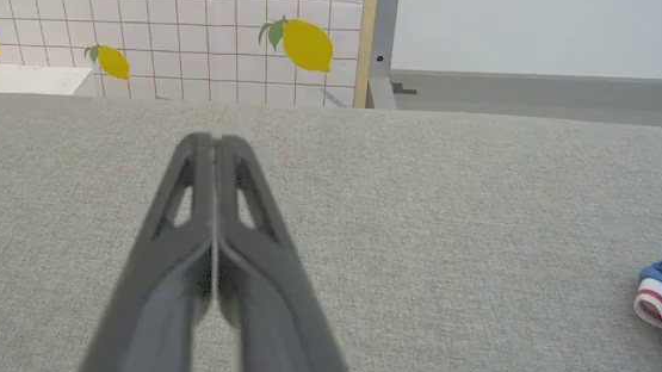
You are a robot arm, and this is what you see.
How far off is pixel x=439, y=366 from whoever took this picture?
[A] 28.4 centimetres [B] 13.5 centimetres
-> [A] 28.4 centimetres
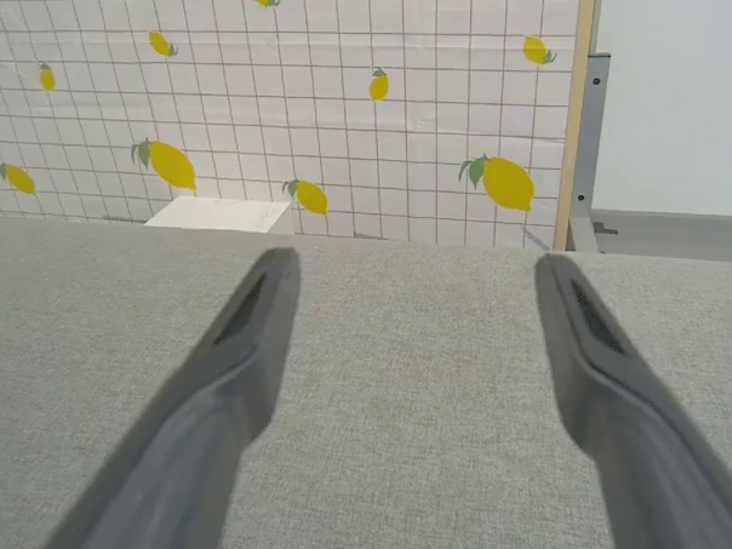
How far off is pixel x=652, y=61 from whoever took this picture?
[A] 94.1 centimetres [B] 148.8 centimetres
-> [A] 94.1 centimetres
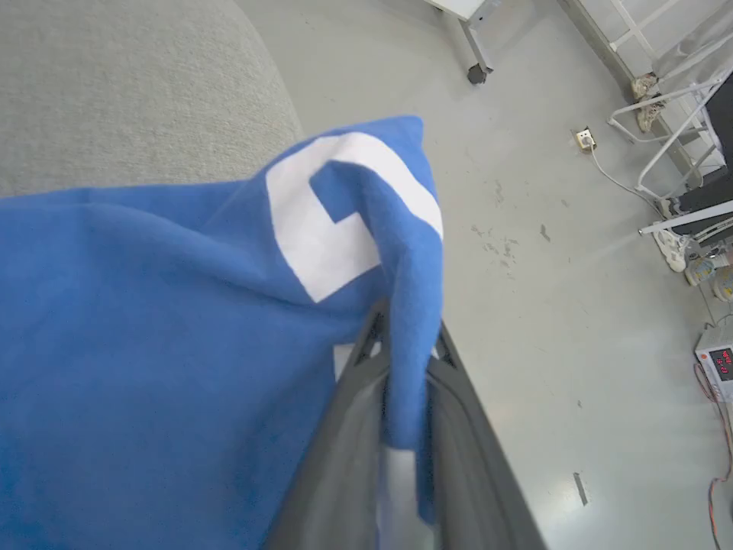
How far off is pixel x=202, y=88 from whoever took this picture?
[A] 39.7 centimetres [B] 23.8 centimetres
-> [B] 23.8 centimetres
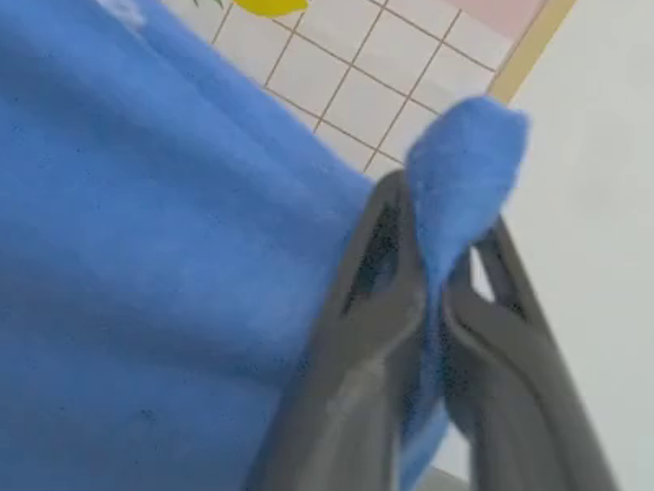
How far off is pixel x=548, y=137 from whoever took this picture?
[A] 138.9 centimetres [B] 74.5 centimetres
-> [B] 74.5 centimetres
